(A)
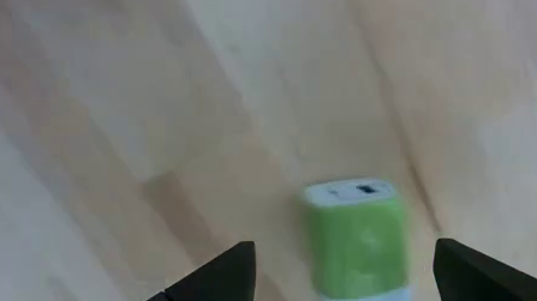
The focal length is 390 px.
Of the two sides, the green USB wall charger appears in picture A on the right.
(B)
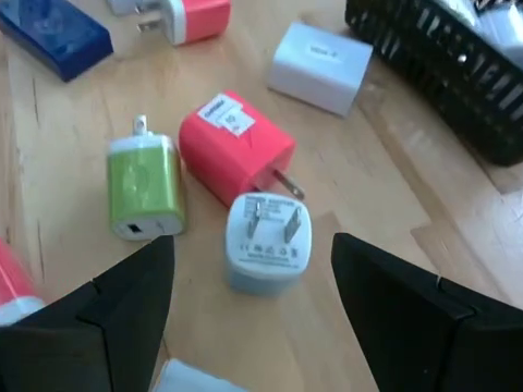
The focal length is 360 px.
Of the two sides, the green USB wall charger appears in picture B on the left.
